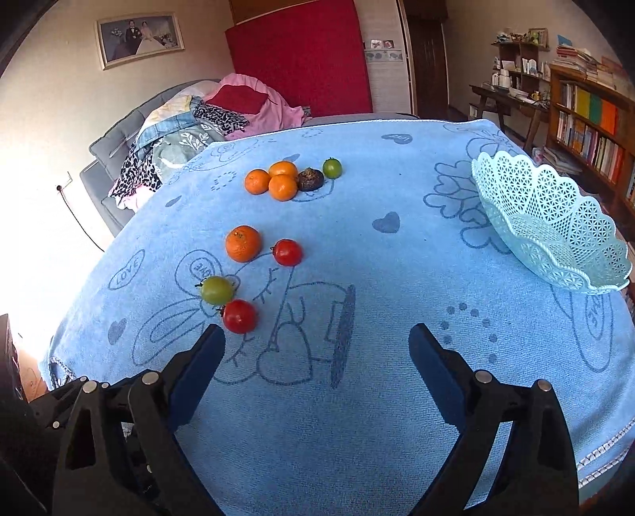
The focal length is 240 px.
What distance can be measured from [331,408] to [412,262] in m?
0.144

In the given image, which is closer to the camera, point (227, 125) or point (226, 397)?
point (226, 397)

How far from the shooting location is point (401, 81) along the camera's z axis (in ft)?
8.273

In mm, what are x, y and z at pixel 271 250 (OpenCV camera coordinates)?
(-47, -11, 262)

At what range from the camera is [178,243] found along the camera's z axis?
0.303m

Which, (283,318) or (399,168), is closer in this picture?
(283,318)

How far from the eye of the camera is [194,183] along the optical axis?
43.8cm

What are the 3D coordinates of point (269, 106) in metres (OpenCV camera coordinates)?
(-0.370, -1.269, 1.698)

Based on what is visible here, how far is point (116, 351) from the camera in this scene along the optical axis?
0.192 metres

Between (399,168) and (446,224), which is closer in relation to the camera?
(446,224)

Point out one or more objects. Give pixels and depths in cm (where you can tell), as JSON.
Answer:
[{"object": "green tomato", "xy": [332, 168], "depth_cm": 33.3}, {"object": "dark fruit", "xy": [310, 180], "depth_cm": 32.1}, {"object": "blue towel", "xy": [357, 397], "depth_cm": 14.5}, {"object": "light blue lace basket", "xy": [556, 226]}]

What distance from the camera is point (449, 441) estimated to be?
0.346 ft

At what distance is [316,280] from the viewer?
224 millimetres

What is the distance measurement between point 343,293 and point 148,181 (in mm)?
1265

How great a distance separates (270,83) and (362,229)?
3409 millimetres

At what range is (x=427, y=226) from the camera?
242 millimetres

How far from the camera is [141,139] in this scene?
96.4 cm

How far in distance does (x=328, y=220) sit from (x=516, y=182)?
0.252 meters
